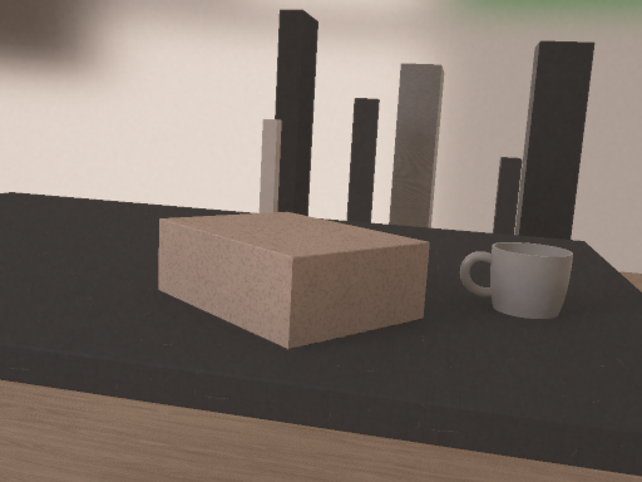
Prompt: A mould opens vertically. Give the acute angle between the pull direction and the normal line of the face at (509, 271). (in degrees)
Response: 88

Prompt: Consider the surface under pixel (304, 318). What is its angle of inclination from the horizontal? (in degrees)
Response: 90

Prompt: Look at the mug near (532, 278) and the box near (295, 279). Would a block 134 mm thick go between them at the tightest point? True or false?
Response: False.

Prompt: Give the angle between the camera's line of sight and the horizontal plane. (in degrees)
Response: 10

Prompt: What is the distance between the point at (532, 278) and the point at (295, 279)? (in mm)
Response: 250

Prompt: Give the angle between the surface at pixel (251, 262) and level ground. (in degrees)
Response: 90

